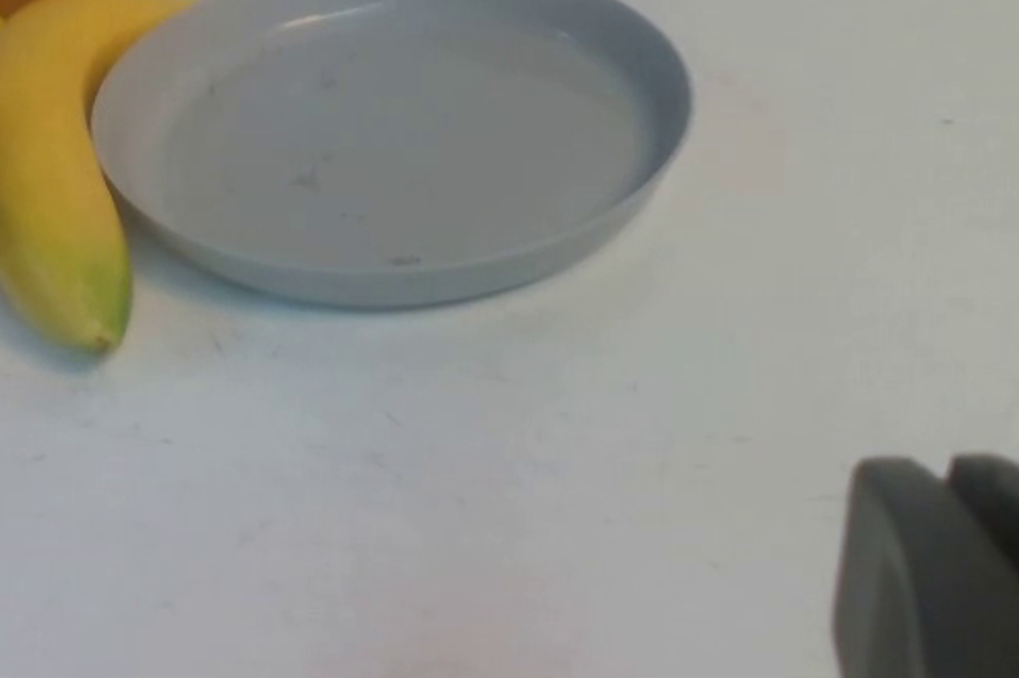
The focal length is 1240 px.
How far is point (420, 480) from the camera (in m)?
0.277
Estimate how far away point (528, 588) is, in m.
0.255
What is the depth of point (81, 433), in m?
0.288
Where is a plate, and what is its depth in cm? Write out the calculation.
Pixel: (391, 133)
Edges: (94, 133), (685, 133)
Size in pixels = 685 - 94 = 591 px
Actual size ≈ 16.5 cm
Distance = focal length · actual size / size in pixels = 1240 · 16.5 / 591 = 34.6 cm
